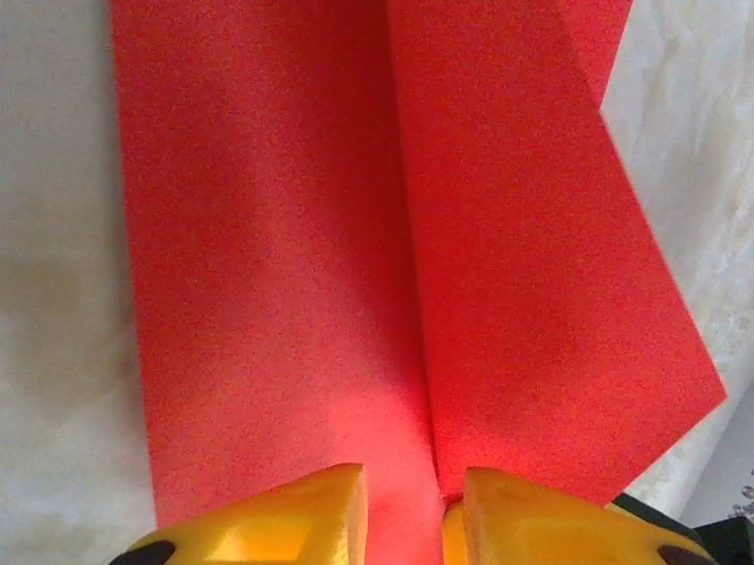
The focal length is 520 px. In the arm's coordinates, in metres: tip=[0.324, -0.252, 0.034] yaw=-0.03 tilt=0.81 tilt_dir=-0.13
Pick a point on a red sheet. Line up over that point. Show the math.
Red sheet: pixel (279, 312)
Where the gripper would land: (356, 444)
Error right in the image ≈ -0.012 m
Error up in the image ≈ 0.036 m
Image right, in the arm's axes = (cos(yaw), sin(yaw)) = (cos(-0.03), sin(-0.03)) = (1.000, -0.030)
Image up, in the arm's axes = (-sin(yaw), cos(yaw)) = (0.030, 1.000)
Move = error right × image right + error up × image up = -0.012 × (1.000, -0.030) + 0.036 × (0.030, 1.000) = (-0.011, 0.036) m
Target = tip + move = (0.324, -0.252) + (-0.011, 0.036) = (0.313, -0.216) m
Distance to move = √((-0.011)² + 0.036²) = 0.038 m
Lined up already (within 0.02 m)? 0.038 ≥ 0.02, so no
